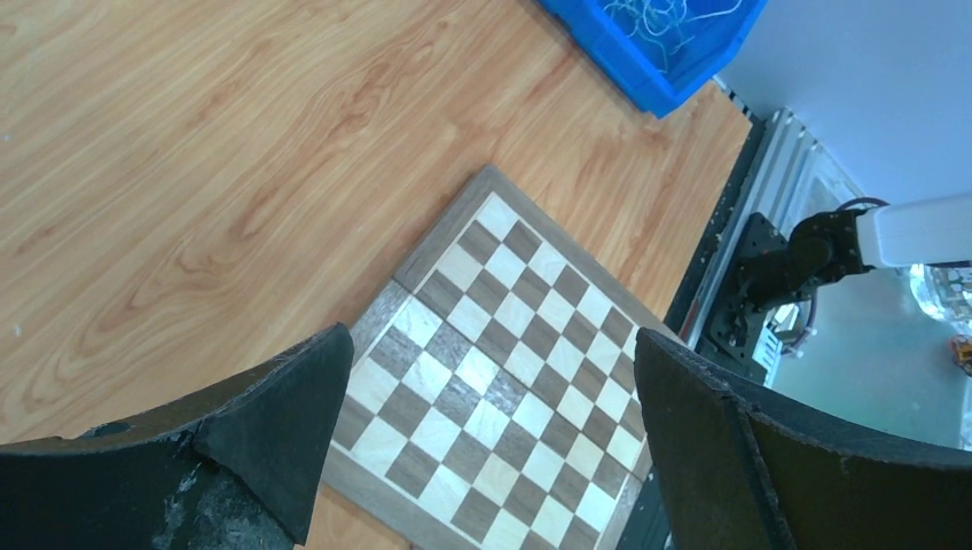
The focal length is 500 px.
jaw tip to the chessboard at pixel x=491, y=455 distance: 10 in
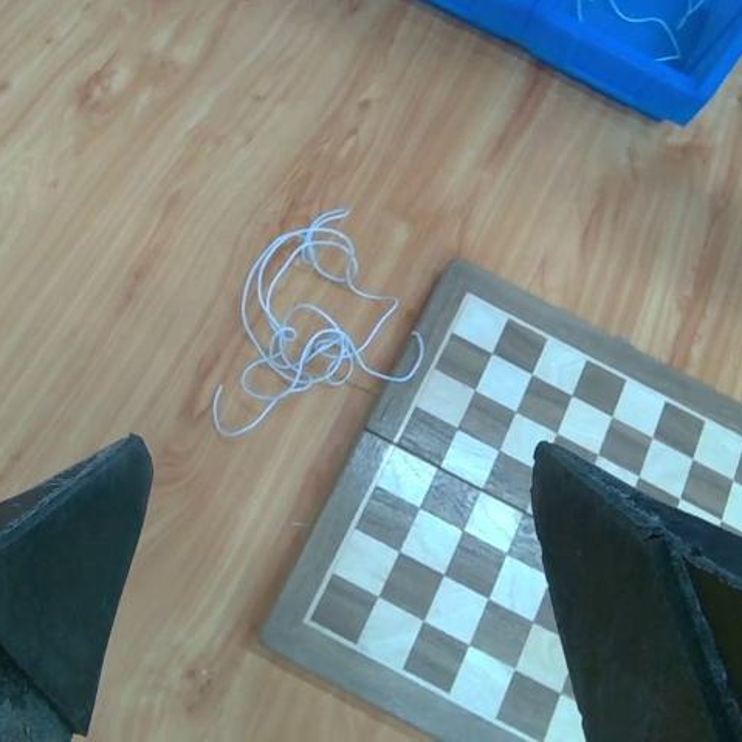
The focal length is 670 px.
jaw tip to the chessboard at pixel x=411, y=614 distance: 11 in
